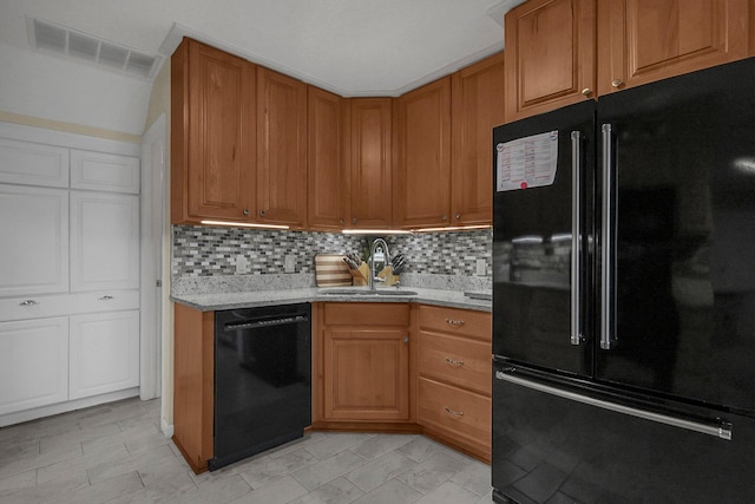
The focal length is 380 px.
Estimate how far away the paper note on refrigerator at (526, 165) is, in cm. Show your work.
Edge pixels: (495, 160), (557, 160)
Actual span ≈ 27.5 cm
Apparent span = 557 − 495 = 62 px
Depth = focal length × actual span ÷ apparent span = 380 × 27.5 ÷ 62 = 168.5 cm
